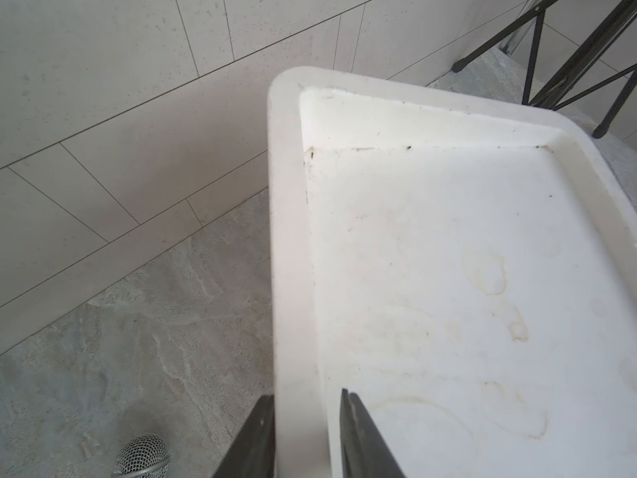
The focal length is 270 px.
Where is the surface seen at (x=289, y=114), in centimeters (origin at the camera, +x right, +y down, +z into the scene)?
(-1.4, -5.2, 12.3)

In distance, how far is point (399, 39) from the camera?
0.41 m

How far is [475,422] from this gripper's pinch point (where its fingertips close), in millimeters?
70

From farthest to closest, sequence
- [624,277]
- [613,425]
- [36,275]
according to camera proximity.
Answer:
[36,275] → [624,277] → [613,425]

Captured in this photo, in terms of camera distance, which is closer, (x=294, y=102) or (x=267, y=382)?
(x=294, y=102)

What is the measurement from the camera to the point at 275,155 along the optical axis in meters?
0.11

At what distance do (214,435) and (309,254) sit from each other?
29.8 cm

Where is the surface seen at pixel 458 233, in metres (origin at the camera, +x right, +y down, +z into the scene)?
(0.072, -0.002, 0.140)

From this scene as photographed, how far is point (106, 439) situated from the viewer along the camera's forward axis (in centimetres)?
27.3

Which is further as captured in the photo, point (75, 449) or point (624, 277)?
point (75, 449)

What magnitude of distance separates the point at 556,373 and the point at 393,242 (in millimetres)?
88

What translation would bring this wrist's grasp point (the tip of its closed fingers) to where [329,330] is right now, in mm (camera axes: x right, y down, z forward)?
(7, -17, 20)

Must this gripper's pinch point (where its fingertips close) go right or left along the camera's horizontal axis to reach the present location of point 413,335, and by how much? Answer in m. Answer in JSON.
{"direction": "right", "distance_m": 0.044}

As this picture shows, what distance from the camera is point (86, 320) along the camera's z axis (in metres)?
0.32

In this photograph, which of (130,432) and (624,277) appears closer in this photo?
(624,277)

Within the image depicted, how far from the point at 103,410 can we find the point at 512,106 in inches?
17.71

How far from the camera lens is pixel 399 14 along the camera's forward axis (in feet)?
1.21

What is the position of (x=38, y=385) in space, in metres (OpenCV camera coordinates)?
(-0.317, 0.155, 0.285)

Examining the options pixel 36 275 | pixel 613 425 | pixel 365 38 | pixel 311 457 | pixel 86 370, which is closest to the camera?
pixel 311 457

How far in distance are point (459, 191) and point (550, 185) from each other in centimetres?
6.1

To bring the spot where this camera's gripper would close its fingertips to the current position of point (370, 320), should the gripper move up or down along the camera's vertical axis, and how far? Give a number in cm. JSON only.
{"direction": "up", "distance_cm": 2.0}

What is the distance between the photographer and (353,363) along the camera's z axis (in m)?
0.11

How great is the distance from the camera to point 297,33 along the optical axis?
28.8cm

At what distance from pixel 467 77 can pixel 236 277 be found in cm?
59.8

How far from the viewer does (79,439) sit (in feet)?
0.89

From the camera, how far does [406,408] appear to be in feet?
0.35

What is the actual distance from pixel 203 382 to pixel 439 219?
0.31m
